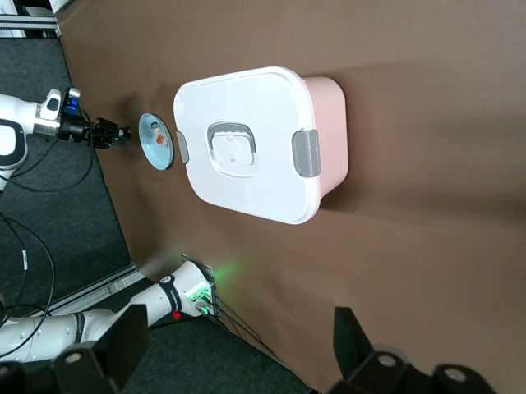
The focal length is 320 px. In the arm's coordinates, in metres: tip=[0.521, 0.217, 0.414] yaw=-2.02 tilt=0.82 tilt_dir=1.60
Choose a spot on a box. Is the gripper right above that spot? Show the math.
Box: at (247, 157)
Where the gripper would land: (463, 141)
Error right in the picture ≈ -0.272 m
Error up in the picture ≈ -0.046 m
Picture right, in the arm's axes = (cos(yaw), sin(yaw)) = (cos(-2.02), sin(-2.02)) = (-0.434, -0.901)
Picture up, in the arm's axes = (-sin(yaw), cos(yaw)) = (0.901, -0.434)
Move = error right × picture right + error up × picture up = -0.272 × (-0.434, -0.901) + (-0.046) × (0.901, -0.434) = (0.077, 0.265) m
Goal = tip + move = (0.521, 0.217) + (0.077, 0.265) = (0.598, 0.482) m
Length of the move = √(0.077² + 0.265²) = 0.276 m
Lined up (within 0.02 m)? 0.276 ≥ 0.02, so no
